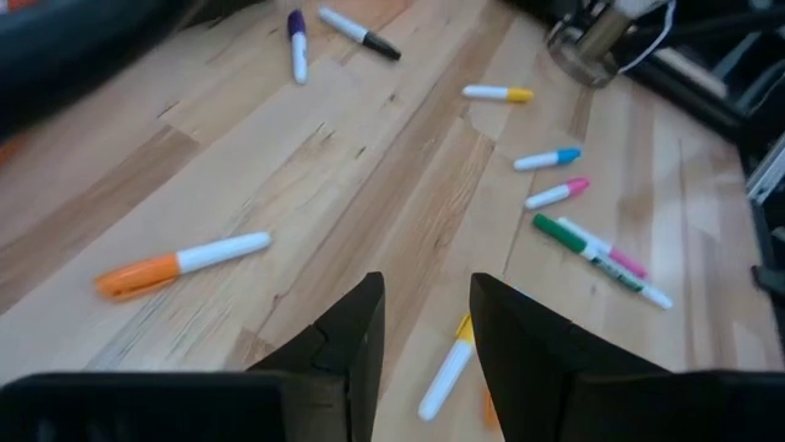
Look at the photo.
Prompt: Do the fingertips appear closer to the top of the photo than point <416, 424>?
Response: Yes.

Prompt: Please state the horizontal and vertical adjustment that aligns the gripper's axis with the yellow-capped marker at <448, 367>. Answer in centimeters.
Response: Go 2.1 centimeters to the right and 10.3 centimeters down.

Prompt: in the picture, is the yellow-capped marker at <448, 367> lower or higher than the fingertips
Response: In the picture, the yellow-capped marker at <448, 367> appears lower than the fingertips.

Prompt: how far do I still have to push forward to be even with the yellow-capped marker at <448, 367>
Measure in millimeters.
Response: It's 94 millimeters.

